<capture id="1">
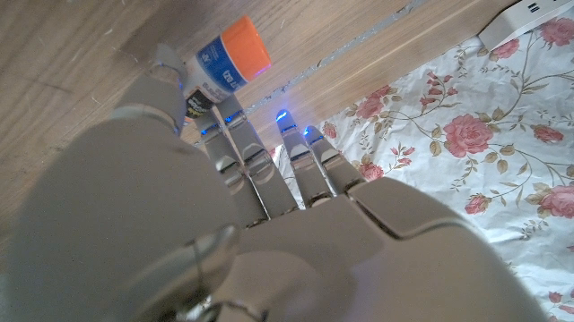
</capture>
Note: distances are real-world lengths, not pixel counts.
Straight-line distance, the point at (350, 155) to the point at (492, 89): 30.6 centimeters.
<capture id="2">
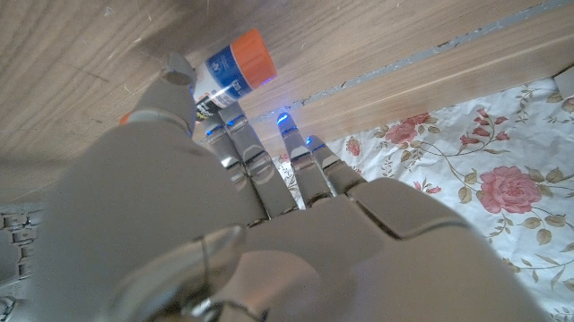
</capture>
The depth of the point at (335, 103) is 31.6 centimeters.
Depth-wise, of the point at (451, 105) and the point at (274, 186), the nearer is the point at (274, 186).
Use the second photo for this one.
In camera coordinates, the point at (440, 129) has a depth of 42.7 centimeters.
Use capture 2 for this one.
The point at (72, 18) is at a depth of 13.0 centimeters.
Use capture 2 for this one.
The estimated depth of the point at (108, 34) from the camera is 14.4 centimeters.
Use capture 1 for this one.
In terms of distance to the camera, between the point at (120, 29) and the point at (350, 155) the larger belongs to the point at (350, 155).
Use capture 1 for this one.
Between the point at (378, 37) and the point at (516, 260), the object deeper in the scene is the point at (516, 260).
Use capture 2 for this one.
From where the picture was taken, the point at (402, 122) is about 46.1 centimeters away.
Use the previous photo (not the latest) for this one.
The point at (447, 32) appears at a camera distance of 36.1 centimeters.
